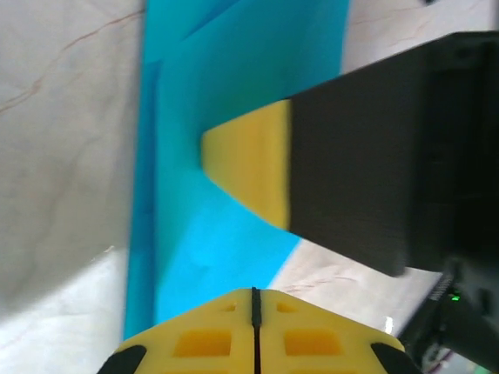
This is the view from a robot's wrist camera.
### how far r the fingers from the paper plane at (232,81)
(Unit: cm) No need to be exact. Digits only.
8

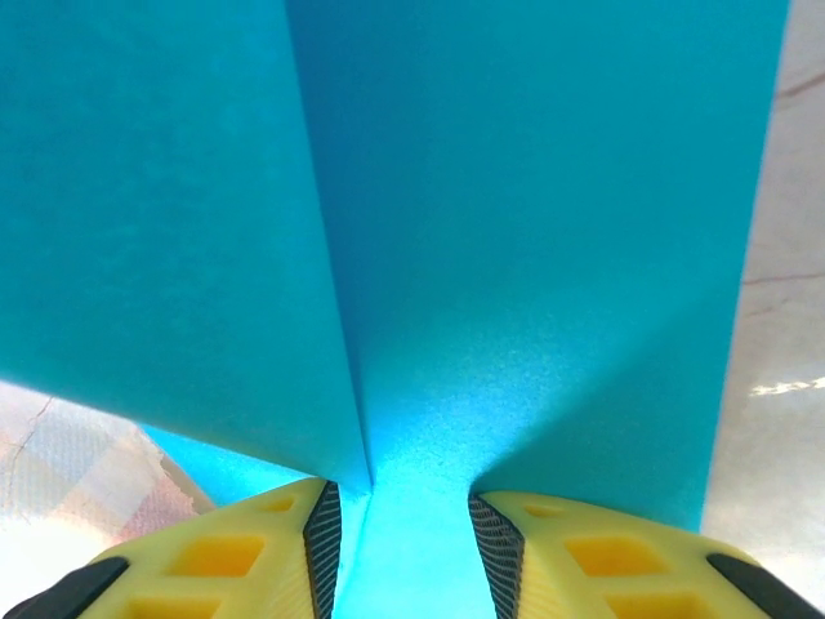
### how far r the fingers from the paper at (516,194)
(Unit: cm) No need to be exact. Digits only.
6

